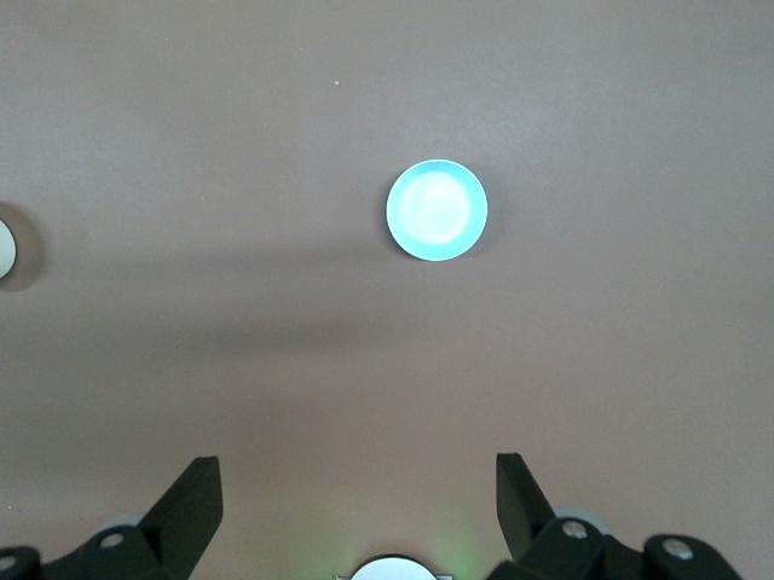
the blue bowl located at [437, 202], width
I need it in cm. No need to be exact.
approx. 12 centimeters
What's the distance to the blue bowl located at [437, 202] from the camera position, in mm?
approx. 591 millimeters
